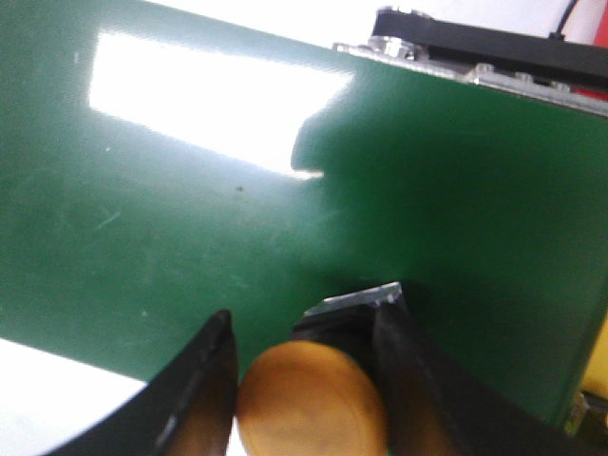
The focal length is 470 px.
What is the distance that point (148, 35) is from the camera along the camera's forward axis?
0.582ft

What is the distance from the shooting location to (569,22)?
0.217 meters

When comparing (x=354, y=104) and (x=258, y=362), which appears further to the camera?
(x=354, y=104)

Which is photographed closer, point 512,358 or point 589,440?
point 512,358

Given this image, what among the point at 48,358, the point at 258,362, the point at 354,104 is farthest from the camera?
the point at 48,358

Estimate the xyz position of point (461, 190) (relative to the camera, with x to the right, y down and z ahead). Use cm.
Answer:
(6.0, -1.0, 17.5)

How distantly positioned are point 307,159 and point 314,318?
60mm

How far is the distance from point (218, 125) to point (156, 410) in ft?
0.412

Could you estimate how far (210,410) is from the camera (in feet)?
0.281

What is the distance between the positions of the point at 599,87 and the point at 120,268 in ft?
0.642

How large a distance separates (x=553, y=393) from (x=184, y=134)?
174 millimetres

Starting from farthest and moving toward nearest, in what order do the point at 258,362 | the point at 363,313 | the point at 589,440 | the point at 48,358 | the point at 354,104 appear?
the point at 48,358
the point at 589,440
the point at 354,104
the point at 363,313
the point at 258,362

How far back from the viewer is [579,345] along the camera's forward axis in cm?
18.0

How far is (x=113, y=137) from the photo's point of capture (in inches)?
7.23

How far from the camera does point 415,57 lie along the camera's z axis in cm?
19.6

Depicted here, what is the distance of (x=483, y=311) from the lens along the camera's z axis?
0.591 feet

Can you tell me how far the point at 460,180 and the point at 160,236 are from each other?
0.118 metres

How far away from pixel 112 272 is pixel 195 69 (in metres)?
0.087

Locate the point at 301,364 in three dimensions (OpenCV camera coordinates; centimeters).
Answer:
(0.0, 3.2, 10.2)

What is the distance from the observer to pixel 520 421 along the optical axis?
0.067 meters

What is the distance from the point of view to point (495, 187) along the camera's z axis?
0.571 feet

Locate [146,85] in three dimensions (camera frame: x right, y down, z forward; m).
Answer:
(-0.059, -0.050, 0.180)
